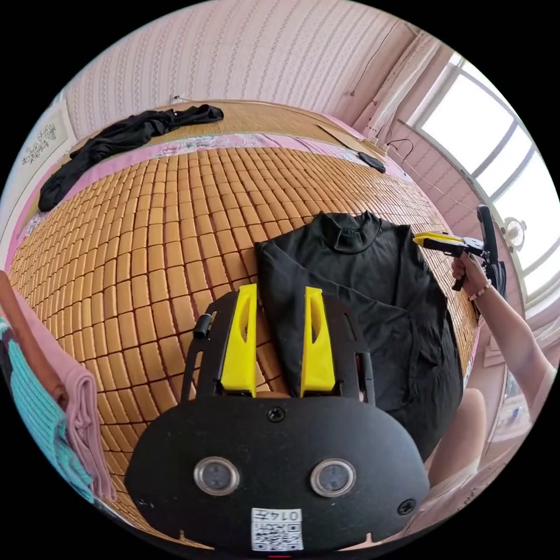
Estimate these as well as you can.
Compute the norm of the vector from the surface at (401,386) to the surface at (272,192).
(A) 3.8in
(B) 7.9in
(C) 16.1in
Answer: C
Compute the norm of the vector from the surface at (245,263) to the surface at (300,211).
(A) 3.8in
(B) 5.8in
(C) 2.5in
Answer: B
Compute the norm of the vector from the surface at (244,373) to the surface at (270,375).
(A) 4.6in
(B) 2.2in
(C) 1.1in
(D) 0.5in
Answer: A
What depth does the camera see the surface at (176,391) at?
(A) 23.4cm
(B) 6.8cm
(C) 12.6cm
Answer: C
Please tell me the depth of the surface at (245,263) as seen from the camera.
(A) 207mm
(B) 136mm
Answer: A
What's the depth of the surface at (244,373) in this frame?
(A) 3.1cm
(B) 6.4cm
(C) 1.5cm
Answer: B
